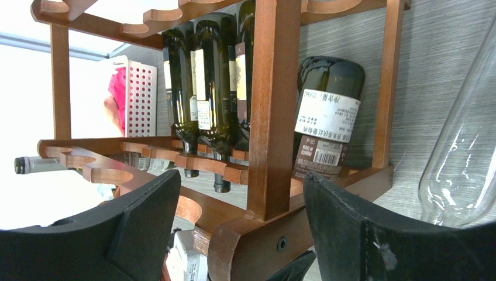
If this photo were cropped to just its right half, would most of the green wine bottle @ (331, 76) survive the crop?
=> yes
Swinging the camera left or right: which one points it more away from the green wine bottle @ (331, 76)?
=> left
